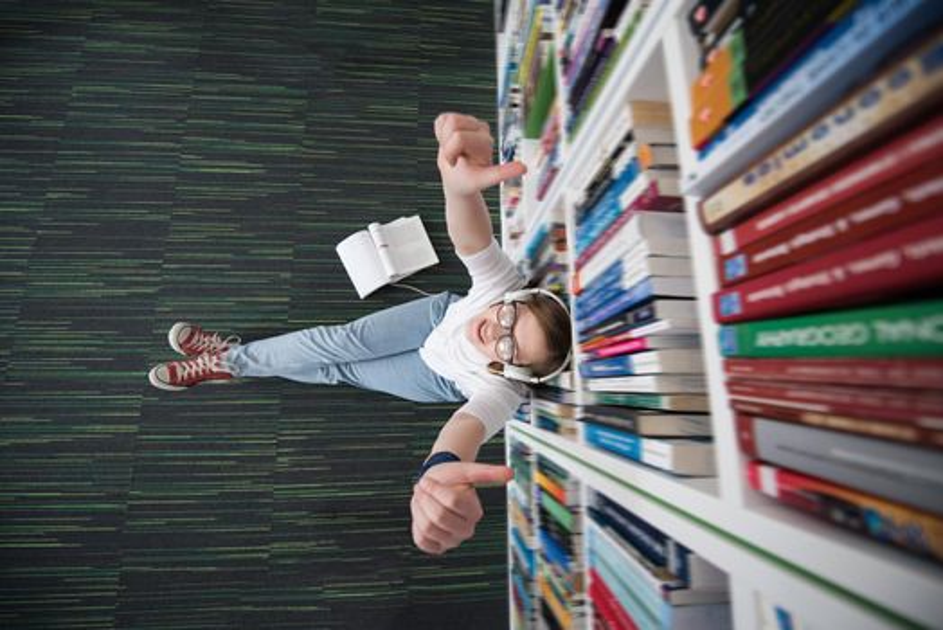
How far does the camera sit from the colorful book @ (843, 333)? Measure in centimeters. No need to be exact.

49

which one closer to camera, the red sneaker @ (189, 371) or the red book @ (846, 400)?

red book

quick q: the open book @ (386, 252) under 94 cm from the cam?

No

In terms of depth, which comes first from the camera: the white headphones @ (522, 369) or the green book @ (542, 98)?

white headphones

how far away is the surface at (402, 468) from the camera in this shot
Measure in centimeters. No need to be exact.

153

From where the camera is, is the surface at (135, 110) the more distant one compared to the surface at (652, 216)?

Yes

